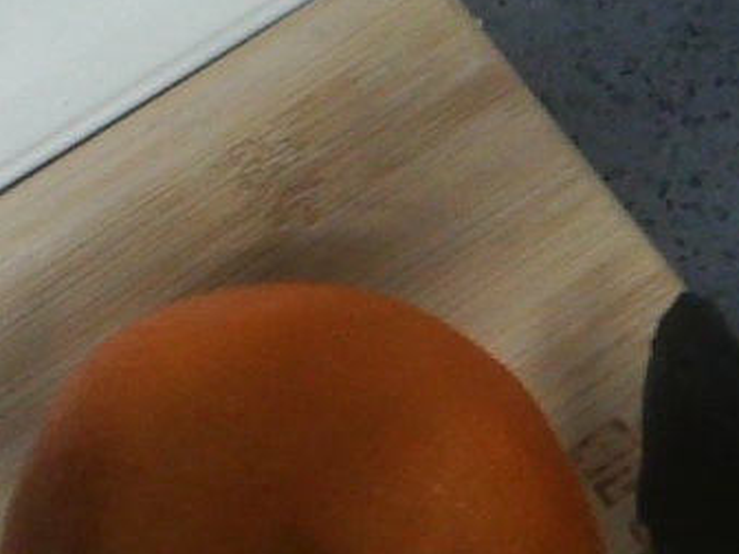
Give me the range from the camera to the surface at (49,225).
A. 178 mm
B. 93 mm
A.

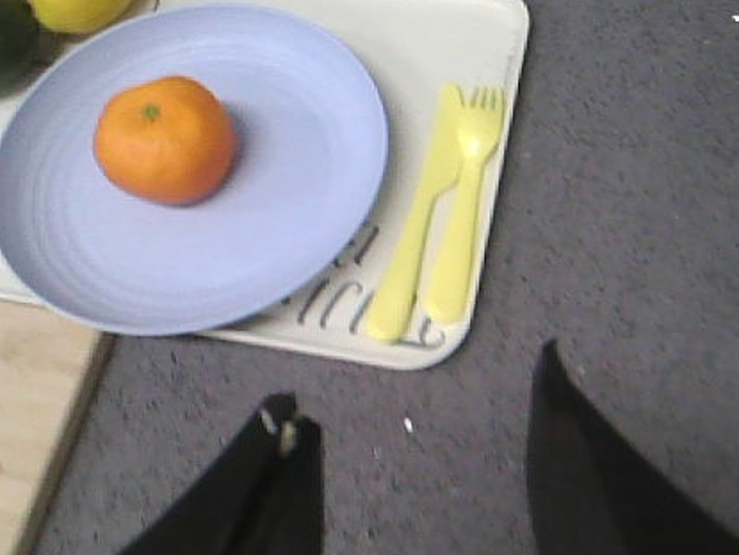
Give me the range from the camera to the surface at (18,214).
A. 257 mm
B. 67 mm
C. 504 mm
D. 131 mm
C.

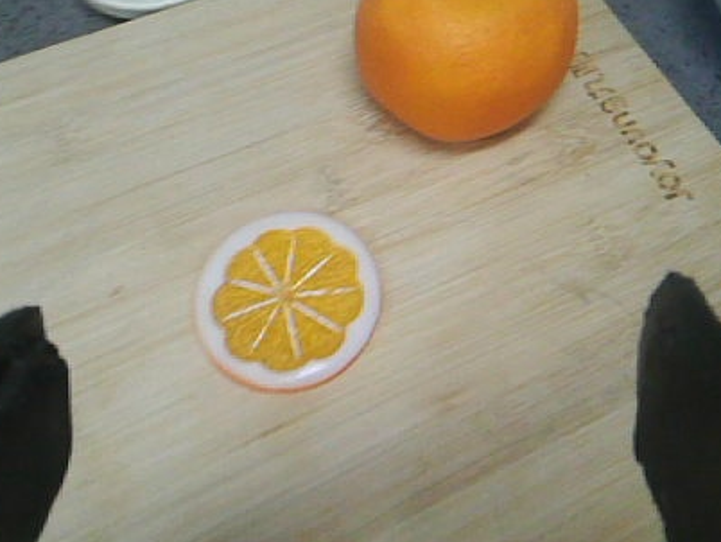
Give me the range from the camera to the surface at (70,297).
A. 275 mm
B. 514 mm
A.

